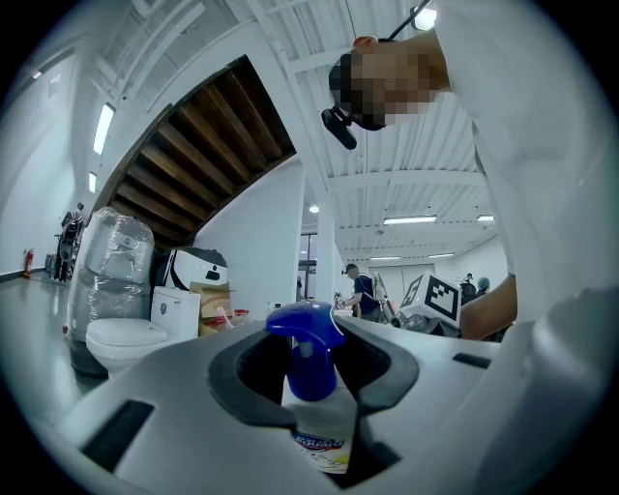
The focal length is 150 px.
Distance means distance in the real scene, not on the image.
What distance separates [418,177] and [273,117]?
2.212m

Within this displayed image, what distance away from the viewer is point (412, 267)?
468.6 centimetres

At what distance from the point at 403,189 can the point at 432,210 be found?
1262mm

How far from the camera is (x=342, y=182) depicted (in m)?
2.244

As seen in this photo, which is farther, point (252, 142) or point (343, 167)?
point (343, 167)

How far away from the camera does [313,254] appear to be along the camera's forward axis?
17.066 feet

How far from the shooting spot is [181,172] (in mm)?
1204

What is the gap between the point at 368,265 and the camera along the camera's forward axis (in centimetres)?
510.4

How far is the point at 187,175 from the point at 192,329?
158.7 centimetres

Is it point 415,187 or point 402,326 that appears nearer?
point 402,326

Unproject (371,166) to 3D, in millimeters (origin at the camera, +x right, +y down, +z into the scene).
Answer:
(952, -1221, 1996)

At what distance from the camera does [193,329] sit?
2.361 feet

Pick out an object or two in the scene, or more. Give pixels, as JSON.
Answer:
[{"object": "bottle", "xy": [314, 440]}]

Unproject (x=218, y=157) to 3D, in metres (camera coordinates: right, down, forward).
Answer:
(-1.031, -1.000, 1.337)

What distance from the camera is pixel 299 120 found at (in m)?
1.197

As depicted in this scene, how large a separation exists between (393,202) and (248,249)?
2879mm

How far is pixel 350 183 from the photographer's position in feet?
7.239

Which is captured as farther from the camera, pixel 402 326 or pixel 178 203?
pixel 178 203
